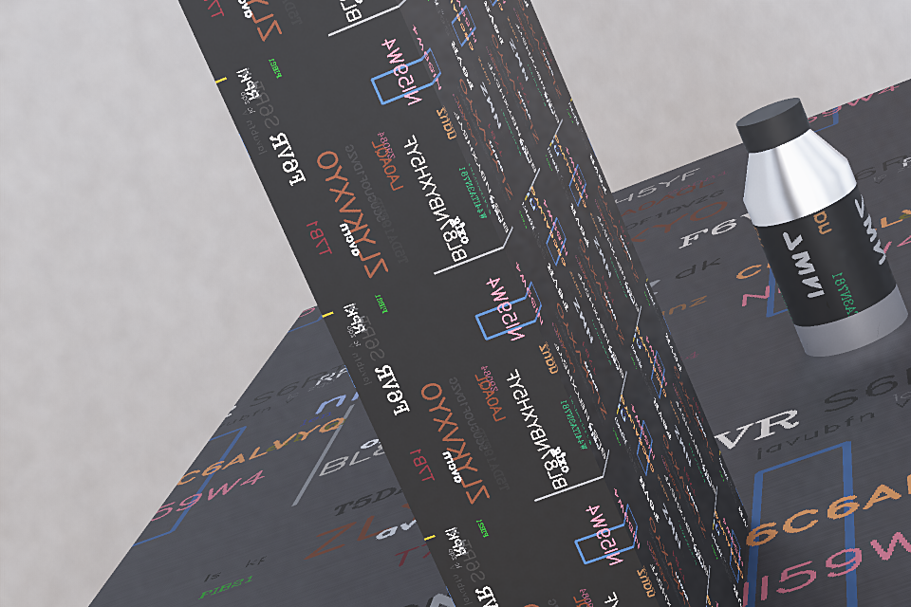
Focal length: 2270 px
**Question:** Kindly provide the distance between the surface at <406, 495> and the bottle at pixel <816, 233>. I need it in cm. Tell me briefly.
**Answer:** Around 37.8 cm.

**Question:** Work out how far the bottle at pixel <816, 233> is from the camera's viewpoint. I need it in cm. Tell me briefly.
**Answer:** 98.1 cm from the camera.

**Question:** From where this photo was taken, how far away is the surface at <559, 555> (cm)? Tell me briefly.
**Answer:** About 65.2 cm from the camera.

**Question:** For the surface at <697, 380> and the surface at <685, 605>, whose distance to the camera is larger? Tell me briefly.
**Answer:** Farther: the surface at <697, 380>

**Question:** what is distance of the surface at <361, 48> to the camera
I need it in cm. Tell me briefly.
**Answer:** 61.8 cm or so.

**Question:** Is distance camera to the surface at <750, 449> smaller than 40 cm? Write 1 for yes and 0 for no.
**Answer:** 0

